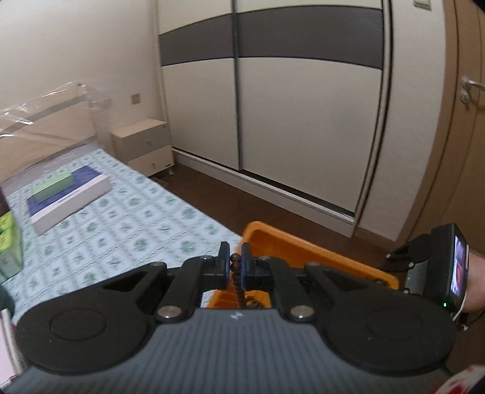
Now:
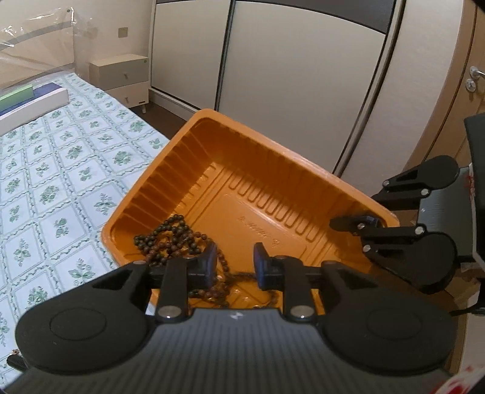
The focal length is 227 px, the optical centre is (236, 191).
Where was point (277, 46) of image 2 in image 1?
[286, 99]
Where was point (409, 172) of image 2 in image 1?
[403, 248]
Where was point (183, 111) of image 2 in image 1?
[209, 169]
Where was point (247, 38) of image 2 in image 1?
[257, 94]
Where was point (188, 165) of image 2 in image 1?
hidden
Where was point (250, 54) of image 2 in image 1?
[263, 110]
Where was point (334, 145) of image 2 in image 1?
[354, 182]
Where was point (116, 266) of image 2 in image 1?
hidden
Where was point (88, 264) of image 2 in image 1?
hidden
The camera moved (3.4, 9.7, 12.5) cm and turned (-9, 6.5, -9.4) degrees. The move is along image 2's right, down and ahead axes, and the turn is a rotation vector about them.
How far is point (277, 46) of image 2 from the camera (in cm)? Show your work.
Same point in image 1: (286, 99)
Lens distortion: too large to triangulate
Estimated depth ≈ 96.3 cm
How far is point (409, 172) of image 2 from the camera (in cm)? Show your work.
Same point in image 1: (403, 248)
Lens distortion: too large to triangulate
Estimated depth ≈ 16.8 cm
